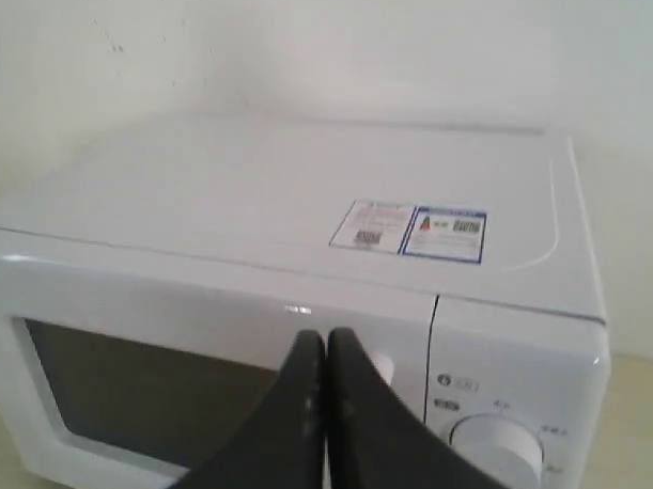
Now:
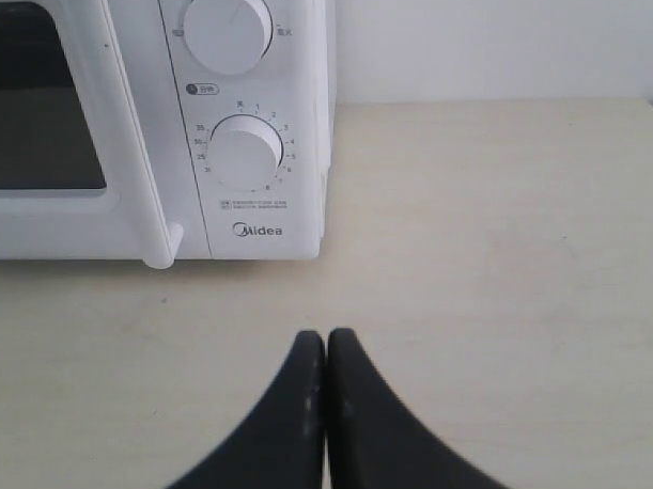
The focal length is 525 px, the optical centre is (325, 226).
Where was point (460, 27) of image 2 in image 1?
out of view
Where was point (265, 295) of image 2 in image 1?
out of view
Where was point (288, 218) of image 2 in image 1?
out of view
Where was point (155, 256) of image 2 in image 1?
out of view
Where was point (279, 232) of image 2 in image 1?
out of view
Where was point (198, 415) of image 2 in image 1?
out of view
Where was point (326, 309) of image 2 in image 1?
out of view
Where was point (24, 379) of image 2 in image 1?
out of view
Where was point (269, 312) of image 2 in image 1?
out of view
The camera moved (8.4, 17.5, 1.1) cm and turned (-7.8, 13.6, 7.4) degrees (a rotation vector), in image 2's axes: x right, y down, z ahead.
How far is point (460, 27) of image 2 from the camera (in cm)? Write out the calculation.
Same point in image 1: out of view, so can't triangulate
Estimated depth ~ 60.8 cm
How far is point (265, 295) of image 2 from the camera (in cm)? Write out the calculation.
Same point in image 1: out of view, so can't triangulate
Estimated depth ~ 38.9 cm
